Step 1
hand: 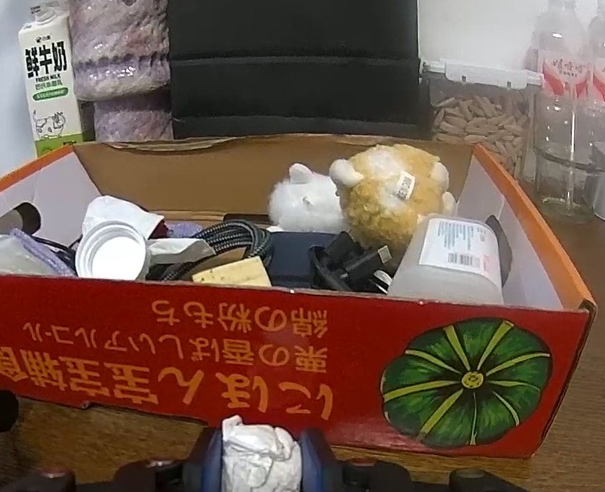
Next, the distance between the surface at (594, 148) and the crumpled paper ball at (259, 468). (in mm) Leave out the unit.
464
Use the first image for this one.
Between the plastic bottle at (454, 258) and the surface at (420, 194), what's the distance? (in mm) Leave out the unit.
64
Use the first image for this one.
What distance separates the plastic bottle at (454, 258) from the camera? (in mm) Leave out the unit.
182
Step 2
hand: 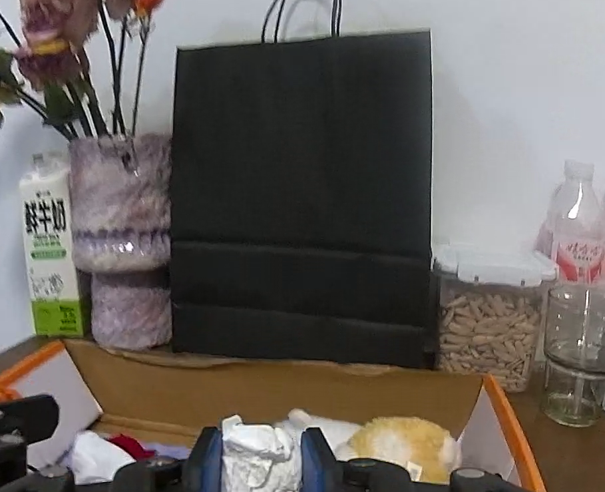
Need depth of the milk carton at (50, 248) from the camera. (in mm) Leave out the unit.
560
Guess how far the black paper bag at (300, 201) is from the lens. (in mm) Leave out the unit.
460
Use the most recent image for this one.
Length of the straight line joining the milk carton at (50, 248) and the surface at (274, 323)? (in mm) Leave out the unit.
306
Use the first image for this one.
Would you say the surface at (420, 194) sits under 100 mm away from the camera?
no
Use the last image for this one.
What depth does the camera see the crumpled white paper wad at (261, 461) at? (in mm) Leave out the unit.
130
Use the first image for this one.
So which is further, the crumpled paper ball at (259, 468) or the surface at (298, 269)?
surface at (298, 269)
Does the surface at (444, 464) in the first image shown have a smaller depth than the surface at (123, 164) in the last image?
yes
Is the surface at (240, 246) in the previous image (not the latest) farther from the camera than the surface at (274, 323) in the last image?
no
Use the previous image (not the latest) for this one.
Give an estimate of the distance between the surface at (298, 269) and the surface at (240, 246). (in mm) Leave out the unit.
47
